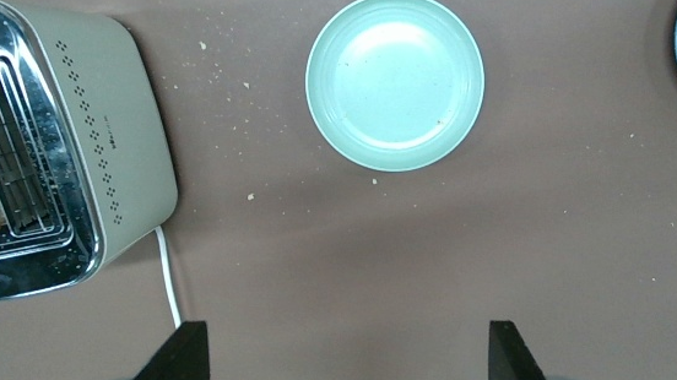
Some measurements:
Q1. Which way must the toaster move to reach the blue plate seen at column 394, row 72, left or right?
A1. right

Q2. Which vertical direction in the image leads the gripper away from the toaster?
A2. down

